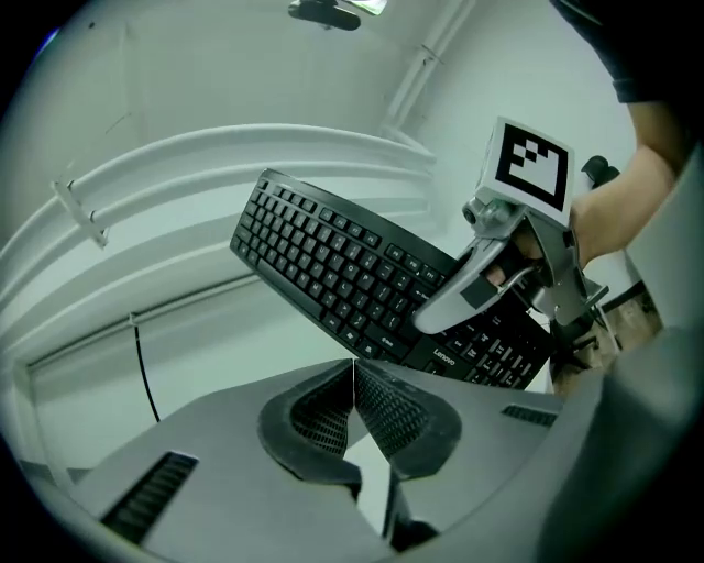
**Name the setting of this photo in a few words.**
An indoor room with pale walls

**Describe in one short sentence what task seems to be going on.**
A person is using a hand-held gripper to hold up a black keyboard.

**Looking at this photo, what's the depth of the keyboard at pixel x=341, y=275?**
17.5 cm

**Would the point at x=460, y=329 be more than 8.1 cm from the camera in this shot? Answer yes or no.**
Yes

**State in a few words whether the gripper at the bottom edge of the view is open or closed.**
Closed, with its fingertips touching

